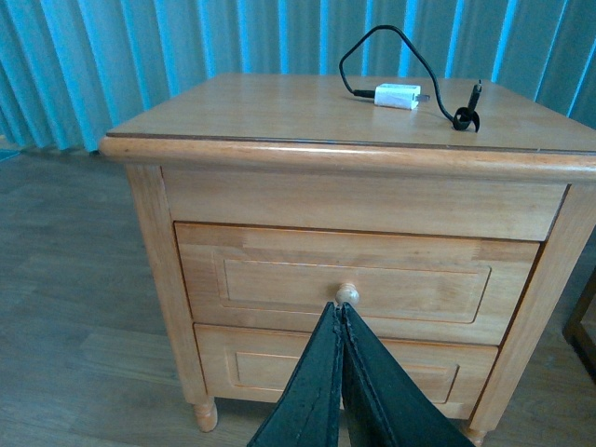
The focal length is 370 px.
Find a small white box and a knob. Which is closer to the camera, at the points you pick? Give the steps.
Small white box: pixel (397, 97), depth ≈ 42.1 cm
Knob: pixel (347, 292), depth ≈ 38.2 cm
Compare the depths: 38.2 < 42.1
Closer: knob
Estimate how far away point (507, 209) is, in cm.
33.6
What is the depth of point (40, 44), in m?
1.431
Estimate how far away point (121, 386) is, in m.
0.668
